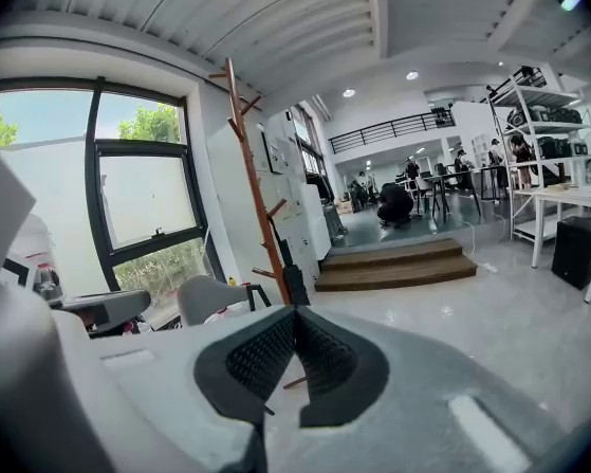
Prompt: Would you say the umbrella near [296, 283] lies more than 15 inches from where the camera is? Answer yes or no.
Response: Yes

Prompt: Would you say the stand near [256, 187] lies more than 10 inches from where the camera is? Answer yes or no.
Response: Yes

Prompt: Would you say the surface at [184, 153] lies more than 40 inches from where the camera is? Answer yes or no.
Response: Yes

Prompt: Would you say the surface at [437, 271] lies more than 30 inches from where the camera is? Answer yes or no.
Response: Yes

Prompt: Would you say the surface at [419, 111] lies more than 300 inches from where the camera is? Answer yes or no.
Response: No

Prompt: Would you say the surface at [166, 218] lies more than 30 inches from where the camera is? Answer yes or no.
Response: Yes

